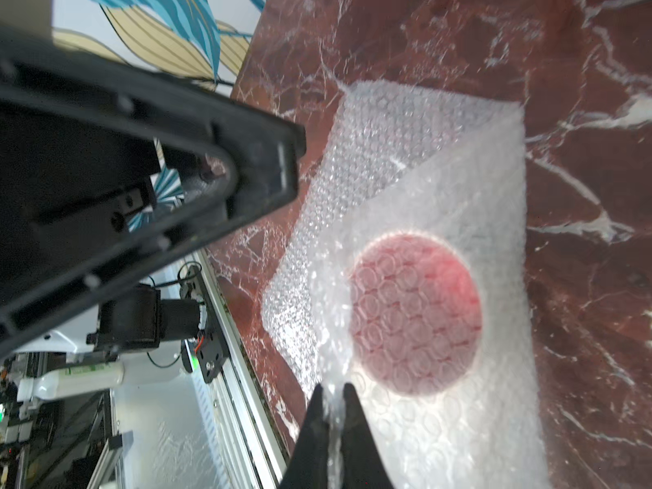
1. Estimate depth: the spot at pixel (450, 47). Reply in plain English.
The depth of the spot at pixel (450, 47) is 9.2 inches.
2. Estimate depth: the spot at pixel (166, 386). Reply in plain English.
The depth of the spot at pixel (166, 386) is 21.8 inches.
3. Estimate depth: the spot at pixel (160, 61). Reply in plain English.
The depth of the spot at pixel (160, 61) is 19.9 inches.
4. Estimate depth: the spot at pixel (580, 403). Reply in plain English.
The depth of the spot at pixel (580, 403) is 6.1 inches.
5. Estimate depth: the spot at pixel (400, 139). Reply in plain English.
The depth of the spot at pixel (400, 139) is 10.2 inches.
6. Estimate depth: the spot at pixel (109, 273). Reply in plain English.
The depth of the spot at pixel (109, 273) is 2.4 inches.
